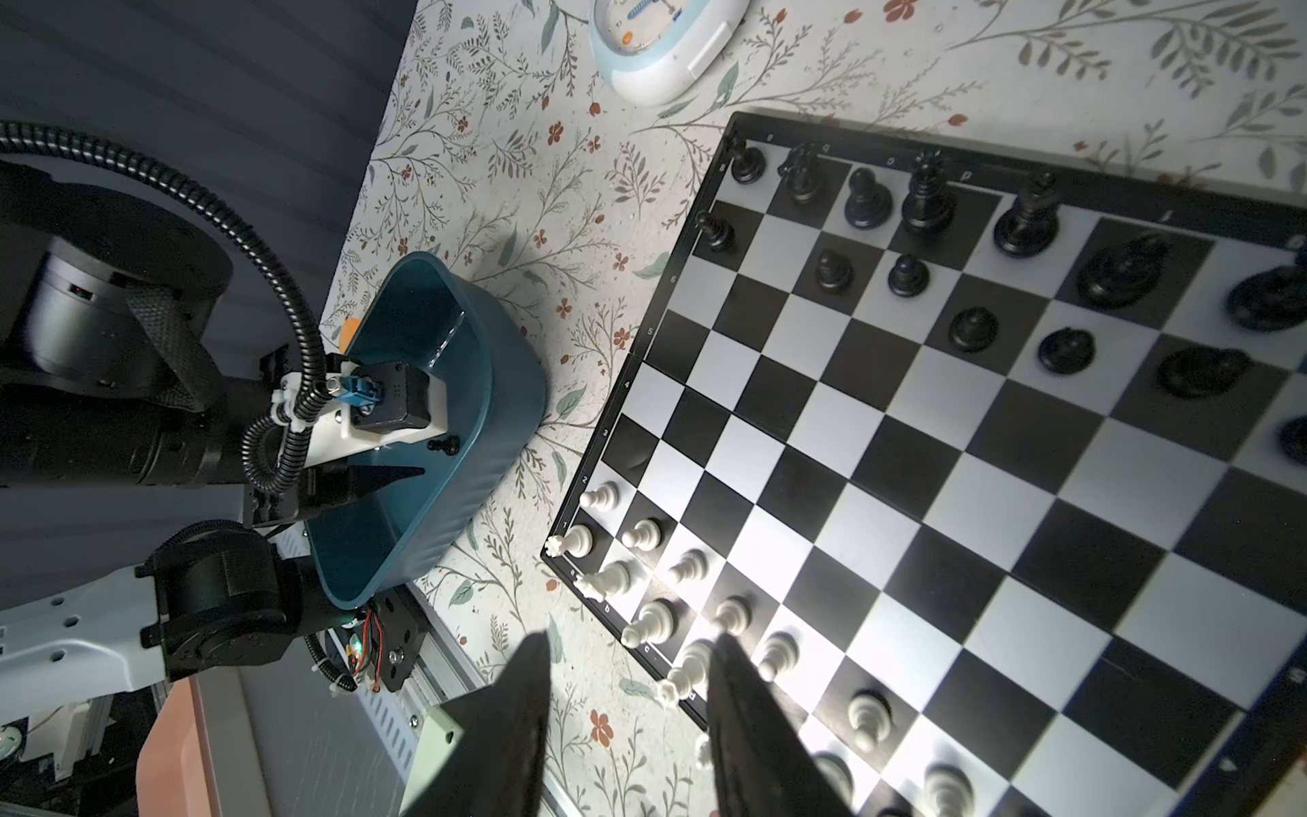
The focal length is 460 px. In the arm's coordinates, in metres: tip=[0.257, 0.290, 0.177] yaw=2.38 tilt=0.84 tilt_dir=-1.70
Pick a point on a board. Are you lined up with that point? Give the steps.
Board: pixel (1014, 542)
Where the gripper would land, going straight down: (798, 560)
Offset right in the picture: about 0.082 m
Offset up in the picture: about 0.012 m
Picture right, in the arm's axes = (cos(yaw), sin(yaw)) = (cos(2.38), sin(2.38)) = (-0.724, 0.690)
Picture up, in the arm's axes = (-sin(yaw), cos(yaw)) = (-0.690, -0.724)
Move = offset right * picture right + offset up * picture up = 0.082 * (-0.724, 0.690) + 0.012 * (-0.690, -0.724) = (-0.068, 0.048) m
Target = tip + move = (0.257, 0.290) + (-0.068, 0.048) = (0.189, 0.338) m
Length of the move = sqrt((-0.068)^2 + 0.048^2) = 0.083 m
Lined up (within 0.02 m)? 0.083 >= 0.02, so no
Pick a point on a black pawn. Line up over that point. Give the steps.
Black pawn: pixel (1069, 347)
Where the gripper would land, going straight down: (798, 560)
Offset right in the picture: about 0.103 m
Offset up in the picture: about 0.077 m
Picture right, in the arm's axes = (cos(yaw), sin(yaw)) = (cos(2.38), sin(2.38)) = (-0.724, 0.690)
Picture up, in the arm's axes = (-sin(yaw), cos(yaw)) = (-0.690, -0.724)
Move = offset right * picture right + offset up * picture up = 0.103 * (-0.724, 0.690) + 0.077 * (-0.690, -0.724) = (-0.128, 0.015) m
Target = tip + move = (0.257, 0.290) + (-0.128, 0.015) = (0.129, 0.305) m
Length of the move = sqrt((-0.128)^2 + 0.015^2) = 0.129 m
Lined up before the move (within 0.02 m)? 0.129 >= 0.02, so no
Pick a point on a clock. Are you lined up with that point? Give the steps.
Clock: pixel (655, 41)
Where the gripper would land, going straight down: (798, 560)
Offset right in the picture: about -0.056 m
Offset up in the picture: about 0.275 m
Picture right, in the arm's axes = (cos(yaw), sin(yaw)) = (cos(2.38), sin(2.38)) = (-0.724, 0.690)
Picture up, in the arm's axes = (-sin(yaw), cos(yaw)) = (-0.690, -0.724)
Move = offset right * picture right + offset up * picture up = -0.056 * (-0.724, 0.690) + 0.275 * (-0.690, -0.724) = (-0.149, -0.238) m
Target = tip + move = (0.257, 0.290) + (-0.149, -0.238) = (0.108, 0.052) m
Length of the move = sqrt((-0.149)^2 + (-0.238)^2) = 0.281 m
Lined up (within 0.02 m)? 0.281 >= 0.02, so no
